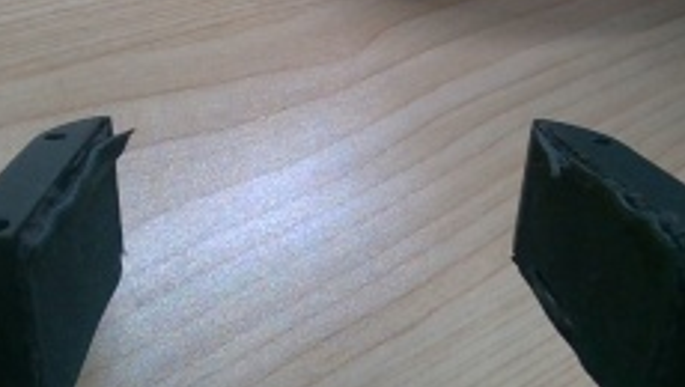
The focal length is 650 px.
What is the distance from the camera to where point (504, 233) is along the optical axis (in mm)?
163

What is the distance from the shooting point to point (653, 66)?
0.219 m

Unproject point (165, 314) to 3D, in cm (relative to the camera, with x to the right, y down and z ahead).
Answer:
(-3.4, 2.3, 12.3)

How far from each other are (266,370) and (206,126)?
5.6 centimetres

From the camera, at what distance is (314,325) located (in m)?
0.133

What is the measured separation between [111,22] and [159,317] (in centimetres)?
7.3

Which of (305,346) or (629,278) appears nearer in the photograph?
(629,278)

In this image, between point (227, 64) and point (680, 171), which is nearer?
point (227, 64)

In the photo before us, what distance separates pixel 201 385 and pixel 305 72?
82 millimetres

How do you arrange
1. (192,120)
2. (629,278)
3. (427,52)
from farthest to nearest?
1. (427,52)
2. (192,120)
3. (629,278)

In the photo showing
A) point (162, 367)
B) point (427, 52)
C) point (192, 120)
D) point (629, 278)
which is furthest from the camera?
point (427, 52)

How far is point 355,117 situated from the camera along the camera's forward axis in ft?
0.535

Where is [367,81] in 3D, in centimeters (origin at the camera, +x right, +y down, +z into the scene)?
(0.6, -2.9, 17.0)

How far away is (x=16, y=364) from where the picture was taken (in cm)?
6.5

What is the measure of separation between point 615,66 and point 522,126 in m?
0.051

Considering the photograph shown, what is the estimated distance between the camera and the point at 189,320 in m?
0.124

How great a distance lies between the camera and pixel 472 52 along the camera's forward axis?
0.190m

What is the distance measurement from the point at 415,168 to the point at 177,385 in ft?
0.255

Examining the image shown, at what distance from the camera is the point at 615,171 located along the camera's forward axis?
0.074 metres

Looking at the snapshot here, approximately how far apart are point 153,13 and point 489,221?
97mm

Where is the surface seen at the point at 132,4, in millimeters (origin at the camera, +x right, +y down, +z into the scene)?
(-52, -47, 154)

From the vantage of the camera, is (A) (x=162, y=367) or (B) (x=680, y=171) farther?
(B) (x=680, y=171)

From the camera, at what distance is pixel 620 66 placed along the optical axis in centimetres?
21.3
